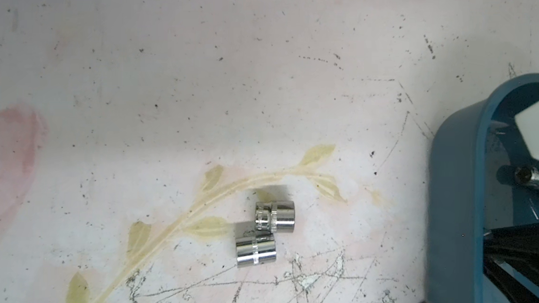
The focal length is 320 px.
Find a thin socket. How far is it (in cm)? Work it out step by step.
Location: (276, 211)
Endpoints: (255, 217), (294, 217)
Size in pixels = 294 - 255 = 39 px
Real size ≈ 2.5 cm
Distance = focal length × real size / size in pixels = 320 × 2.5 / 39 = 20.5 cm
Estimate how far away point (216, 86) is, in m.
0.219
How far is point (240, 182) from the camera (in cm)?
21.8
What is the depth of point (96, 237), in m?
0.196
